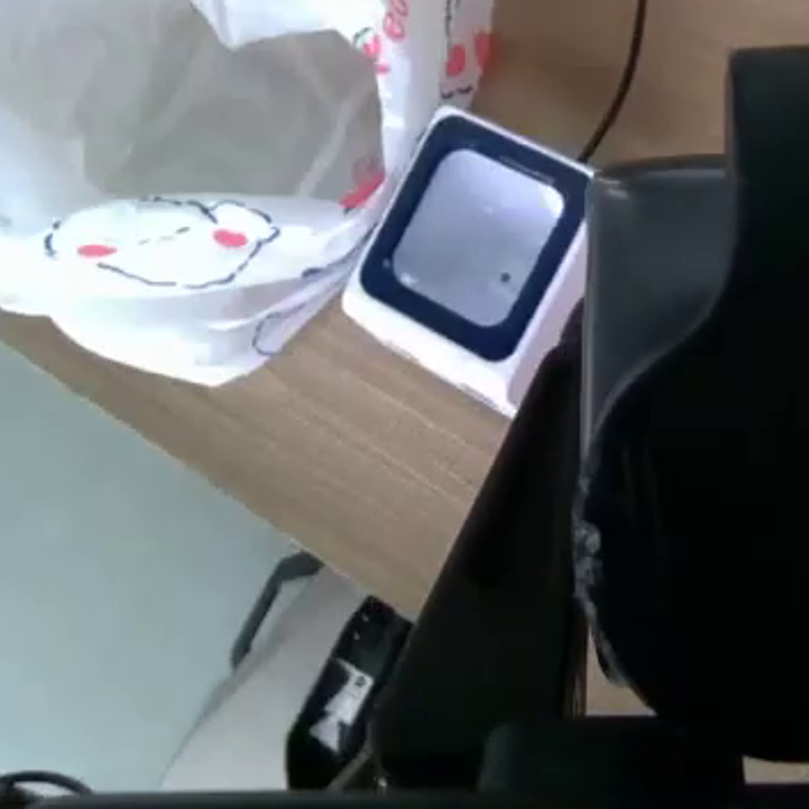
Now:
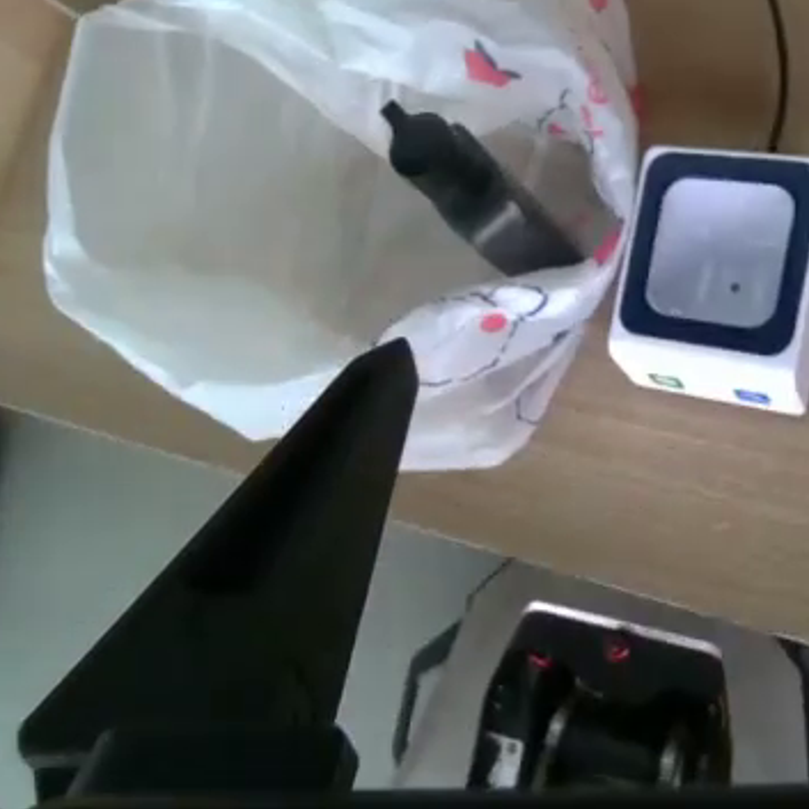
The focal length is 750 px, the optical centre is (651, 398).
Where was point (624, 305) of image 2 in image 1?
[367, 262]
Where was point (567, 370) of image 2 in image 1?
[321, 310]
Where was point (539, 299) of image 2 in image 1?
[271, 228]
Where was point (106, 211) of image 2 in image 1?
out of view
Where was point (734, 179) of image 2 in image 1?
[509, 166]
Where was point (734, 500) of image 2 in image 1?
[441, 492]
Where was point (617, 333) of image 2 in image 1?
[353, 288]
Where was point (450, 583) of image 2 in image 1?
hidden
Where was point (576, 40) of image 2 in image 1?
out of view
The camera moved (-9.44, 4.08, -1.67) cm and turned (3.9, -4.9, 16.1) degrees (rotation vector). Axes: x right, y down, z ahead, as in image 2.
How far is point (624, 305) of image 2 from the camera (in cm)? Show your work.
In image 1: (367, 262)
Lens distortion: small
With the camera's turn undone = (367, 262) rotated by (-3.9, 4.9, -16.1) degrees = (421, 389)
Parallax in x = 421 - 624 = -203 px
Pixels from centre = 421 - 651 = -230 px
Depth = (focal length × move right - pixels from centre × move ahead) / parallax = (750 × (-9.44) - (-230) × (-1.67)) / (-203) = (-7080 - 384.1) / (-203) = -7464.1 / (-203) = 36.8 cm
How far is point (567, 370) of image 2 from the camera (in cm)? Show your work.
In image 1: (321, 310)
Lens distortion: small
With the camera's turn undone = (321, 310) rotated by (-3.9, 4.9, -16.1) degrees = (391, 446)
Parallax in x = 391 - 567 = -176 px
Pixels from centre = 391 - 651 = -260 px
Depth = (focal length × move right - pixels from centre × move ahead) / parallax = (750 × (-9.44) - (-260) × (-1.67)) / (-176) = (-7080 - 434.2) / (-176) = -7514.2 / (-176) = 42.7 cm
